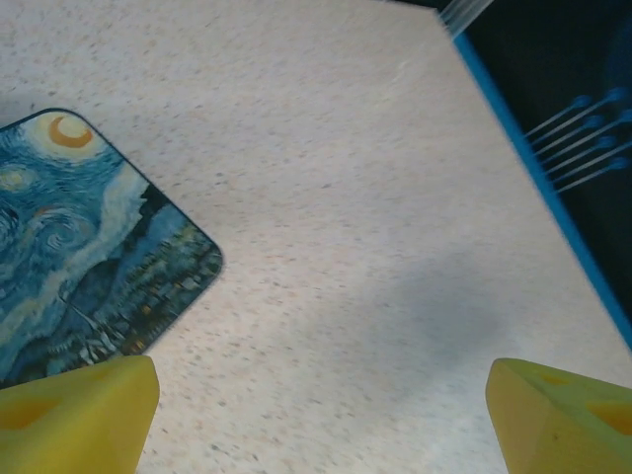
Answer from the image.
the tin at (84, 237) z distance from camera ... 0.189 m.
the spot at pixel (265, 297) distance to camera ... 0.307 m.
point-to-point distance the tin at (84, 237)–the spot at pixel (190, 202) ... 0.121 m.
depth at the spot at pixel (190, 202) ... 0.306 m.
distance between the spot at pixel (227, 242) and the spot at pixel (326, 247) ... 0.093 m.
farther from viewpoint the spot at pixel (227, 242) vs the spot at pixel (305, 206) ... The spot at pixel (305, 206).
